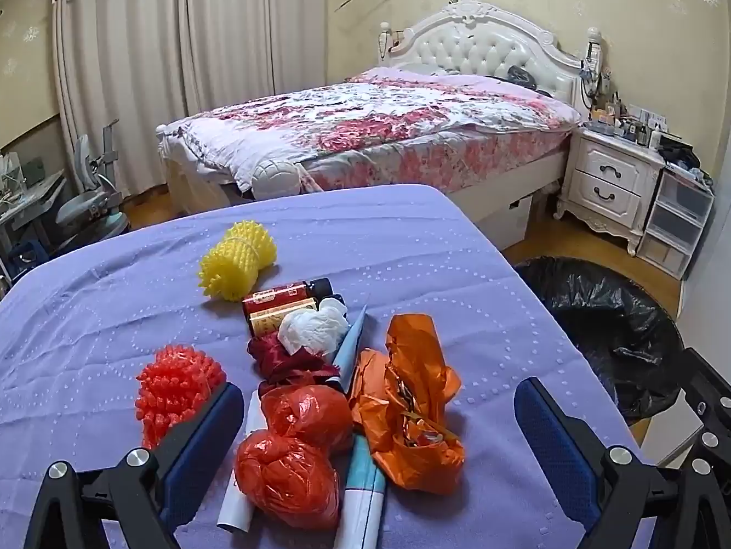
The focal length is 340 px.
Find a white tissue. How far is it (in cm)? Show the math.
Pixel: (319, 330)
Edges: (282, 320), (347, 332)
Size in pixels = sqrt((347 - 282)^2 + (332 - 320)^2) = 66 px
Real size: about 4.1 cm
Depth = focal length * real size / size in pixels = 340 * 4.1 / 66 = 21.1 cm
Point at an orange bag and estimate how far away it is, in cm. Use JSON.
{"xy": [401, 392], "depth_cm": 15.3}
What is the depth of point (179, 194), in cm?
174.7
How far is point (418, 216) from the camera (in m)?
0.38
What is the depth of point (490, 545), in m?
0.12
